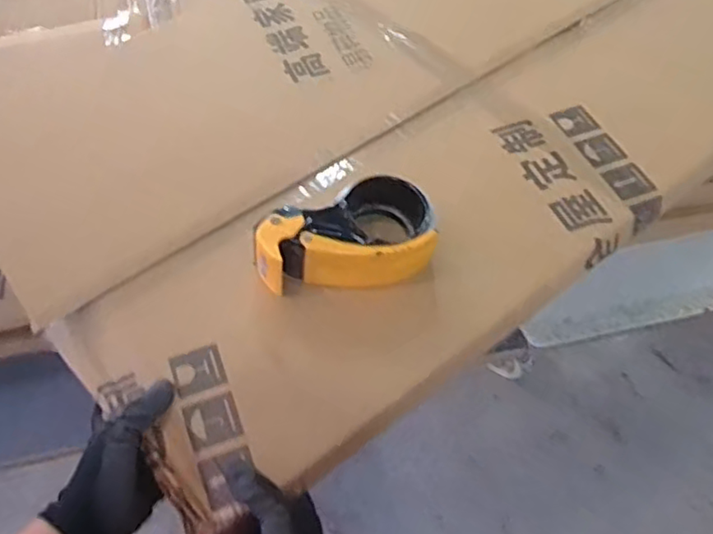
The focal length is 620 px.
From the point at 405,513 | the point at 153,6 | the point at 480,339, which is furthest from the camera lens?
the point at 405,513

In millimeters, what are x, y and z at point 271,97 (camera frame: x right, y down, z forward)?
(-101, -201, 733)

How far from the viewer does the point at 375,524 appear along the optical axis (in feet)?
4.713

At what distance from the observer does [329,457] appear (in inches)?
19.84

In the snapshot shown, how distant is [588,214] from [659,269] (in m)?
0.405

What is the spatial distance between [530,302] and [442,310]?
8.7 cm

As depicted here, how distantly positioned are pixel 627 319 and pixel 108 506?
2.404 feet

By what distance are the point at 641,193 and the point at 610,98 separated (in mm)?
143

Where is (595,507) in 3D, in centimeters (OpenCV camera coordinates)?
(53.1, 54.0, 145.2)

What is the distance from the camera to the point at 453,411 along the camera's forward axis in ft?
5.040

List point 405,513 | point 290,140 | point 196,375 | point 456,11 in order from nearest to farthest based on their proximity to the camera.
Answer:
point 196,375, point 290,140, point 456,11, point 405,513

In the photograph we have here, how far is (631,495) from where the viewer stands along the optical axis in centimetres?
147.5

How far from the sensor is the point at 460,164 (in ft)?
2.239

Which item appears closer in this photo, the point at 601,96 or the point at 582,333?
the point at 601,96

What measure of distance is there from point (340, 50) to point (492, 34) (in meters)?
0.197

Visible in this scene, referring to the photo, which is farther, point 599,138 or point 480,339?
point 599,138

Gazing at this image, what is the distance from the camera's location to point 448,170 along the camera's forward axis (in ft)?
2.217

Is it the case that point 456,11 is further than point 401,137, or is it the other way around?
point 456,11

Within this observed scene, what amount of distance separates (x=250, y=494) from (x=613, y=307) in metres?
0.666

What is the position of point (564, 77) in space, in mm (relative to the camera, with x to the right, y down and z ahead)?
(243, -224, 767)

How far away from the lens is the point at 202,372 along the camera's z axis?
20.69 inches

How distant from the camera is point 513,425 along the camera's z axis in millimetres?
1522

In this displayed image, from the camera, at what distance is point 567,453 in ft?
4.969
